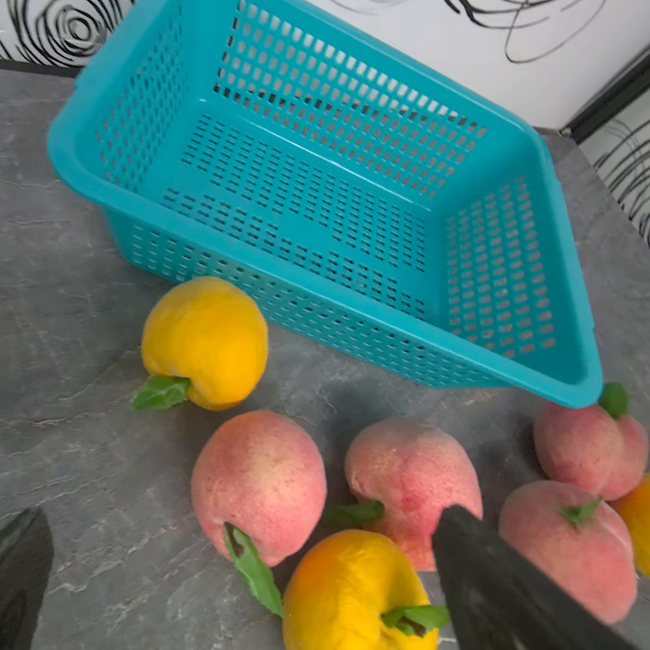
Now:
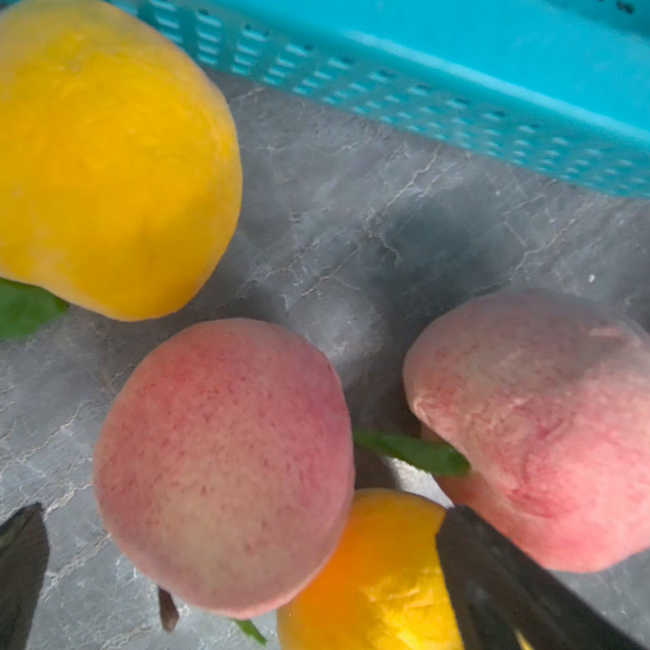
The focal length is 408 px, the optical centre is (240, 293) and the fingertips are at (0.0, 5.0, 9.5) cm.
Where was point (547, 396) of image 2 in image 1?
[405, 446]
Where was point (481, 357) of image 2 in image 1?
[377, 437]
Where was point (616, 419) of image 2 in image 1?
[432, 452]
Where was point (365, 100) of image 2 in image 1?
[314, 328]
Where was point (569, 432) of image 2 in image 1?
[415, 458]
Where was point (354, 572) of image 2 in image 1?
[331, 548]
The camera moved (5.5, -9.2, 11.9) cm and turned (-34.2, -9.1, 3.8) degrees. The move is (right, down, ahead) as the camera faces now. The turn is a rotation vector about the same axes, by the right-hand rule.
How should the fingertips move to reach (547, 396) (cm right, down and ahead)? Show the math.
Same point in image 1: (405, 446)
Lens distortion: small
Corrected for the turn = (405, 446) rotated by (34.2, 9.1, -3.8) degrees = (483, 181)
Parallax in y = 181 - 396 = -215 px
Pixels from centre = 181 - 293 = -112 px
Depth = (focal length * move down - pixels from centre * move ahead) / parallax = (408 * (-9.2) - (-112) * 11.9) / (-215) = (-3753.6 - (-1332.8)) / (-215) = -2420.8 / (-215) = 11.3 cm
Right of the camera: about 8.5 cm
Down from the camera: about 2.7 cm
Offset = (right, down, depth) - fingertips = (8.5, 2.7, 11.3) - (0.0, 5.0, 9.5) = (8.5, -2.3, 1.8) cm
Would closing now pinch that exact spot? no
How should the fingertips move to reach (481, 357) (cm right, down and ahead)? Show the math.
Same point in image 1: (377, 437)
Lens distortion: small, but non-square pixels can throw off triangulation
Estimated depth: about 11.9 cm
Right of the camera: about 7.1 cm
Down from the camera: about 1.7 cm
Offset = (right, down, depth) - fingertips = (7.1, 1.7, 11.9) - (0.0, 5.0, 9.5) = (7.1, -3.3, 2.4) cm
Would closing now pinch that exact spot? no
